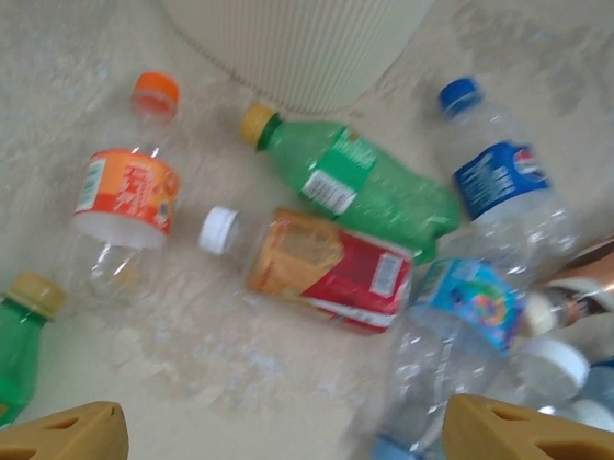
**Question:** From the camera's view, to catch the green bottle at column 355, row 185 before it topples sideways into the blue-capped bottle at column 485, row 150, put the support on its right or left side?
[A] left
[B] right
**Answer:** [B] right

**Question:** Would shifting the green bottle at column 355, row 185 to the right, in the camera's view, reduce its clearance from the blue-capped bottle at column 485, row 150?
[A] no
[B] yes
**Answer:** [B] yes

